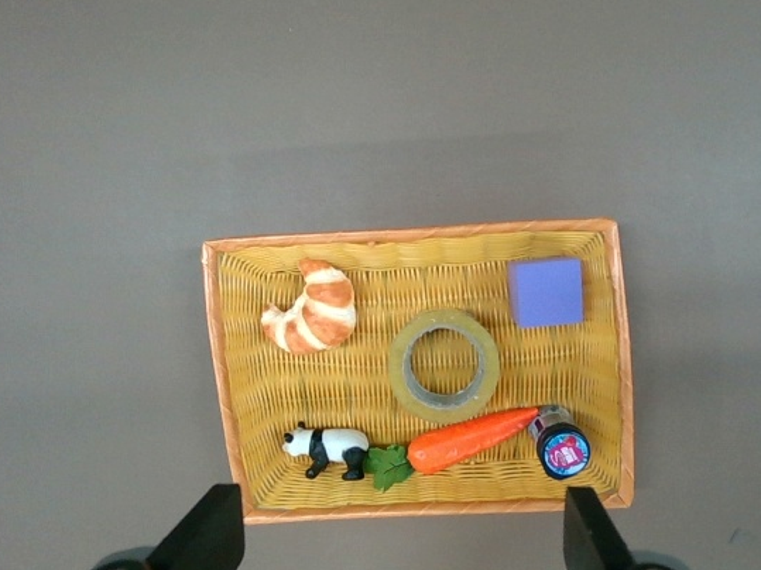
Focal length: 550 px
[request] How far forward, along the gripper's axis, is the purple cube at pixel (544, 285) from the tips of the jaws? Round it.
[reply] 0.35 metres
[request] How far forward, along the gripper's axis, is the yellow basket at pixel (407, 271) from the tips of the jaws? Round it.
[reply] 0.42 metres
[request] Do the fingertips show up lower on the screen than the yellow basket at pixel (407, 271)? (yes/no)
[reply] Yes
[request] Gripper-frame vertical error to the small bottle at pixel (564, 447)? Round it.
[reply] 0.09 metres down
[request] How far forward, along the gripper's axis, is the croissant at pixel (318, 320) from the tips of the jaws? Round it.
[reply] 0.37 metres
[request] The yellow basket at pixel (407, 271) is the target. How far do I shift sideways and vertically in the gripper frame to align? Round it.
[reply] 0.02 metres to the left, 0.07 metres up
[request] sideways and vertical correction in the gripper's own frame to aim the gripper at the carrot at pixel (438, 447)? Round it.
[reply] 0.01 metres to the right, 0.11 metres down
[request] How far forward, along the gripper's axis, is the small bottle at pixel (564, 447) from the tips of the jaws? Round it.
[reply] 0.33 metres
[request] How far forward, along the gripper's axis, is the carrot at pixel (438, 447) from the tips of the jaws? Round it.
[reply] 0.39 metres
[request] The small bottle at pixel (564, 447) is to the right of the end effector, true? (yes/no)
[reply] Yes
